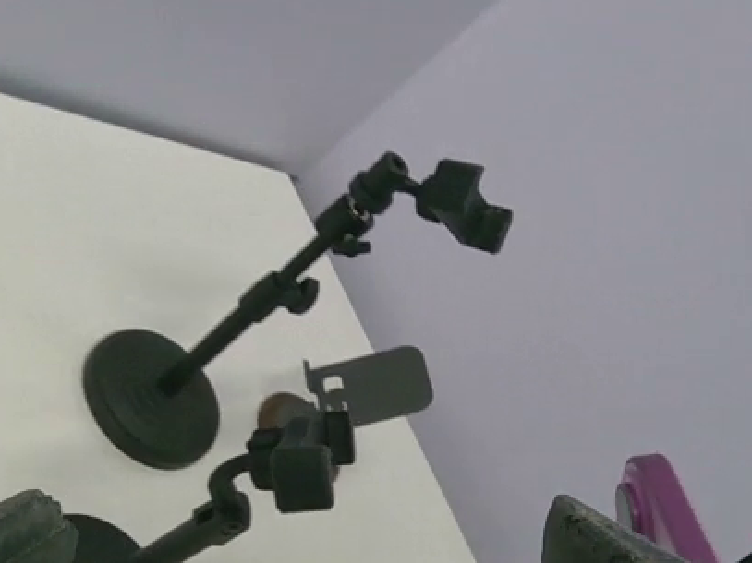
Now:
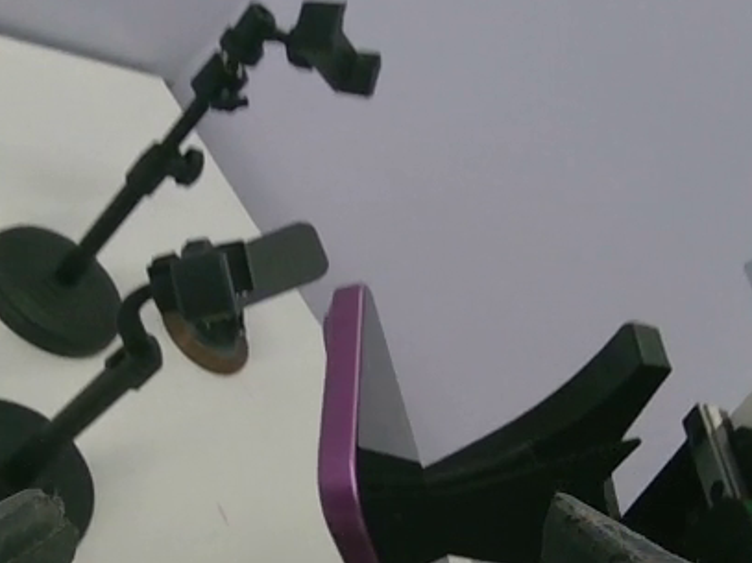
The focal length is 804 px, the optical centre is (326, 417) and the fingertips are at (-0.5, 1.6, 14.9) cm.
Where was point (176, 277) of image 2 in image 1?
[274, 458]
